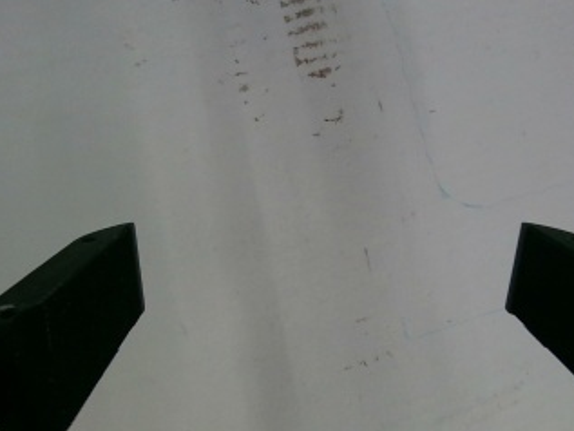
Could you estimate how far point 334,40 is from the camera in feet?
0.894

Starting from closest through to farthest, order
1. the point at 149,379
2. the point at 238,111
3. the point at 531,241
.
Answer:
the point at 531,241
the point at 149,379
the point at 238,111

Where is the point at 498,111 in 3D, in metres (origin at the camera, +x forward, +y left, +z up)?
(0.287, -0.156, 0.077)

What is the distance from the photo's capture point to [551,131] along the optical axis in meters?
0.292

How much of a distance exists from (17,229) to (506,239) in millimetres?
318

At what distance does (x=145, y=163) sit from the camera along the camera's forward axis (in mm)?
245

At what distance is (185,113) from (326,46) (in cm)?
10.8

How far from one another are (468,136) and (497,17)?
0.099 metres

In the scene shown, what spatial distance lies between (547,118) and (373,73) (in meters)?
0.139

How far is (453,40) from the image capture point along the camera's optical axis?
287 millimetres

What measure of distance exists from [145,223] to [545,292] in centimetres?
21.2

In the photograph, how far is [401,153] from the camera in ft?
0.892

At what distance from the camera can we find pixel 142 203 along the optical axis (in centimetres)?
24.2

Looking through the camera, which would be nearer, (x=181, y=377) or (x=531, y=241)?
(x=531, y=241)

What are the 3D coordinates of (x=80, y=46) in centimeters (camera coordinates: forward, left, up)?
(24.6, 13.0, 10.6)

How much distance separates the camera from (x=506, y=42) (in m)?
0.294

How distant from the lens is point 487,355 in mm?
266

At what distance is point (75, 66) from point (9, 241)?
11.4 centimetres

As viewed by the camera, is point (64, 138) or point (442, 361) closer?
point (64, 138)

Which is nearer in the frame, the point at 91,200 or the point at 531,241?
the point at 531,241

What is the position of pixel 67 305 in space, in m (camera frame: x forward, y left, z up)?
(0.069, 0.039, -0.016)

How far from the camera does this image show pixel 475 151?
28.1 cm

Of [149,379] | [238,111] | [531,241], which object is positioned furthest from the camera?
[238,111]
